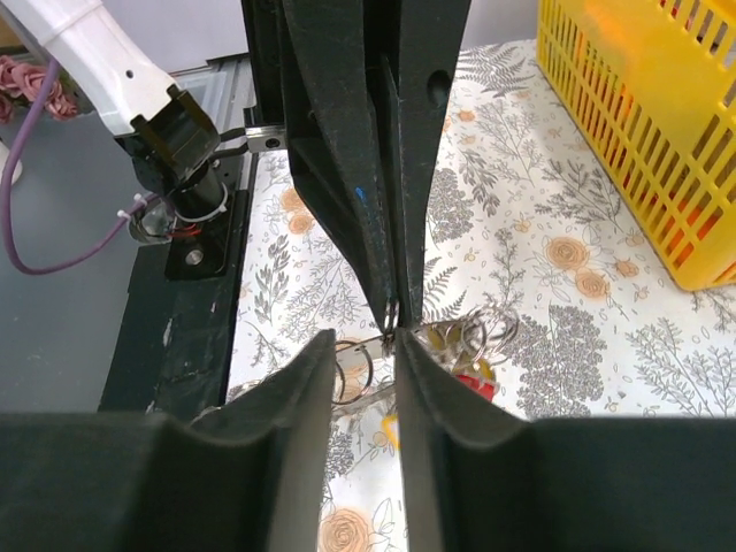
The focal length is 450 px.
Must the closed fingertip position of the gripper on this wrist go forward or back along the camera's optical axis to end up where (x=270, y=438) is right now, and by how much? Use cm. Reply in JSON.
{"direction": "back", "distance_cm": 8.3}

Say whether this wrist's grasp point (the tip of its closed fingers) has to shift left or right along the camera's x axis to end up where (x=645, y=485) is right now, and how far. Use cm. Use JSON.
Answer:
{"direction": "right", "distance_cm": 2.0}

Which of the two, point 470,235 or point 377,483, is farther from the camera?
point 470,235

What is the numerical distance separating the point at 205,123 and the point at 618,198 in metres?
0.43

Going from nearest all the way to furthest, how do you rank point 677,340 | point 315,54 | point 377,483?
point 315,54 → point 377,483 → point 677,340

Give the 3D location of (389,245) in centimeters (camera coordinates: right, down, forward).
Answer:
(0.7, -1.2, 14.9)

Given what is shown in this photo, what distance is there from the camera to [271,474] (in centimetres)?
6.6

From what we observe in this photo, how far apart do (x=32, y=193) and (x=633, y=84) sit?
732 mm

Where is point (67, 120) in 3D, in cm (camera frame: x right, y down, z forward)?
(-47.1, -25.1, 69.8)

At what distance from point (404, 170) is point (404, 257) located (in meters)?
0.03

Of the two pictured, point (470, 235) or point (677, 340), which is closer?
point (677, 340)

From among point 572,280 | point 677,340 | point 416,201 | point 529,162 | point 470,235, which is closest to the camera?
point 416,201

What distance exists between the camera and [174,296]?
0.48 meters

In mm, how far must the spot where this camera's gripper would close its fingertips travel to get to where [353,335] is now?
283

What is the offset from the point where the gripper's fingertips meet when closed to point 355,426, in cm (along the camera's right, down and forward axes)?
(-0.9, 10.4, 23.4)

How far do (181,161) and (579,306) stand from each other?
1.306 ft

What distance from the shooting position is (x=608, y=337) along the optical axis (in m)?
0.39

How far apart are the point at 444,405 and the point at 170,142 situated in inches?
16.52

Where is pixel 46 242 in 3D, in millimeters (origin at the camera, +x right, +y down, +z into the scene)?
(-404, -49, 560)

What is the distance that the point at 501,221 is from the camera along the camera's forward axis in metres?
0.48

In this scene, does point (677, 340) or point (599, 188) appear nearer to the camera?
point (677, 340)

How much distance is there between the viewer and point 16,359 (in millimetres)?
470

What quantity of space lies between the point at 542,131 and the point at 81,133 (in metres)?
0.66

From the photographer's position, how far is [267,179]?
56.1cm

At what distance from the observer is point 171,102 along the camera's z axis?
417 mm

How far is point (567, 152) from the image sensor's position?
518 mm

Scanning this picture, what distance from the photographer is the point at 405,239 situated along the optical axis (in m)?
0.15
